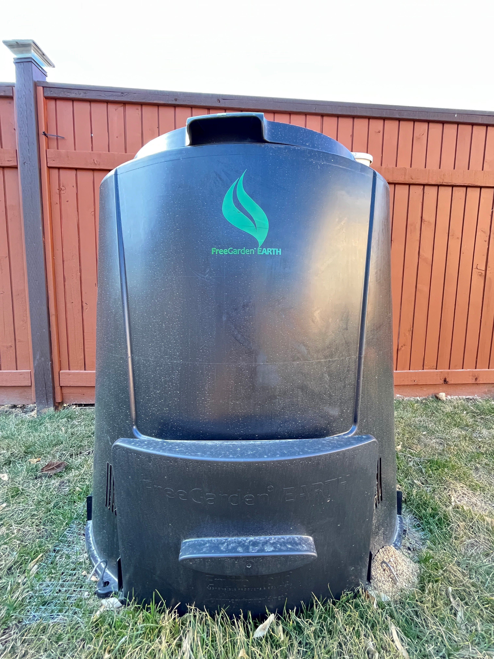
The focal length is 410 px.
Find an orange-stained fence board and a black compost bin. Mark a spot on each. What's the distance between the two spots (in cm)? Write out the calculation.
Orange-stained fence board: pixel (86, 159), depth ≈ 209.4 cm
Black compost bin: pixel (240, 369), depth ≈ 77.2 cm
Offset in the image plane ≈ 123.6 cm
Depth offset = 209.4 − 77.2 = 132.2 cm
Total distance = √(offset in the image plane² + depth offset²) = √(123.6² + 132.2²) = 181.0 cm
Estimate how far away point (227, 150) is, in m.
0.777
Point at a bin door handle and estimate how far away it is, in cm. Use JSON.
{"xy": [247, 555], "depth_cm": 73.8}
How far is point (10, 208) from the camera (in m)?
2.126
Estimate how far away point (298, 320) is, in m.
0.781
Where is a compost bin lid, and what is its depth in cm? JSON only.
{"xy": [242, 134], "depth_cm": 78.9}
